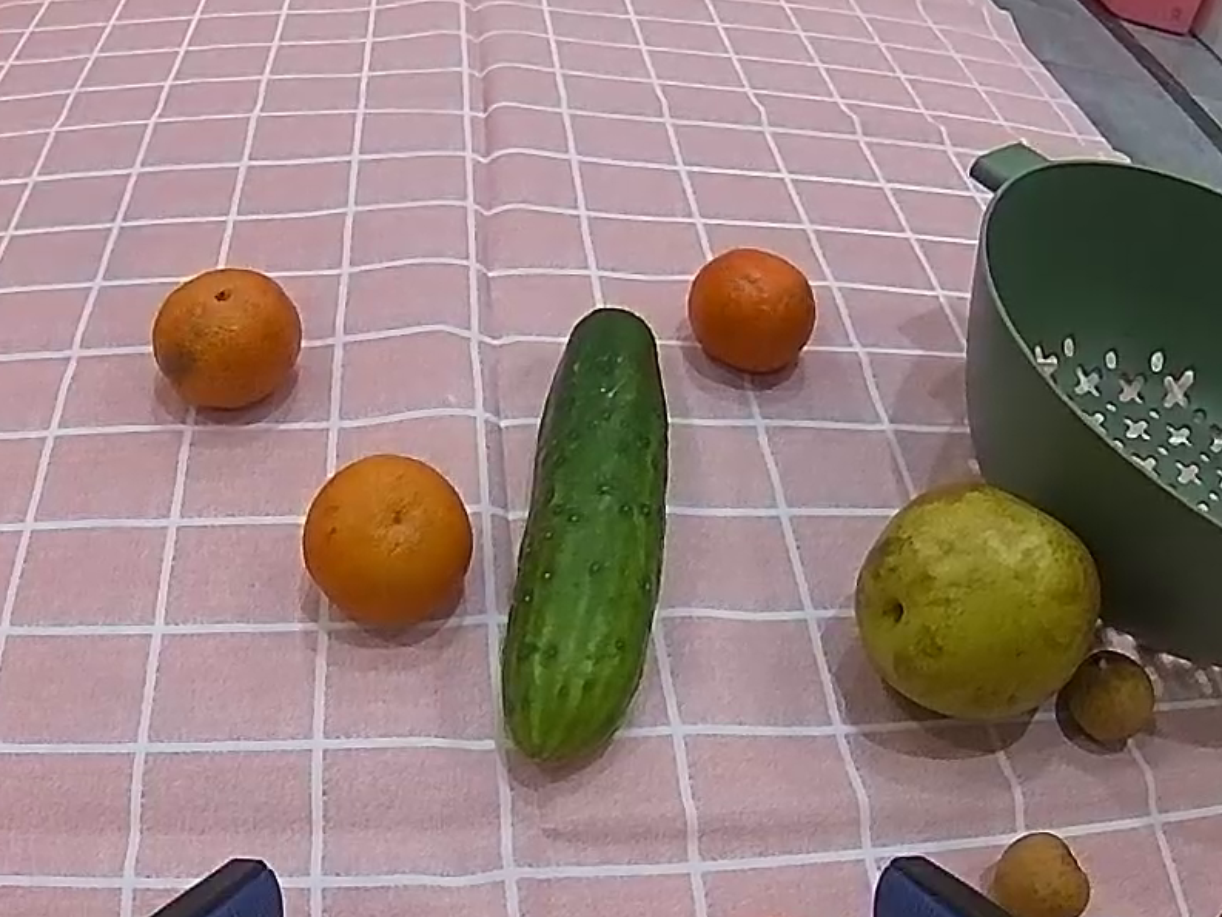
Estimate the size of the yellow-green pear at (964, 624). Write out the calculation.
Actual size ≈ 5.9 cm
Edge pixels: (915, 704), (1038, 508)
Size in pixels = √((1038 − 915)² + (704 − 508)²) = 231 px
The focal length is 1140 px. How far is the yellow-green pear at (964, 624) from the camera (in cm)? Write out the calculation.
Distance from the camera = focal length × actual size ÷ size in pixels = 1140 × 5.9 ÷ 231 = 29.1 cm
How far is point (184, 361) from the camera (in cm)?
32.6
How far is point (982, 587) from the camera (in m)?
0.267
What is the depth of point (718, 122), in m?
0.495
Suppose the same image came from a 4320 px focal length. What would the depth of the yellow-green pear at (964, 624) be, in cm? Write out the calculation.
Distance from the camera = focal length × actual size ÷ size in pixels = 4320 × 5.9 ÷ 231 = 110.3 cm
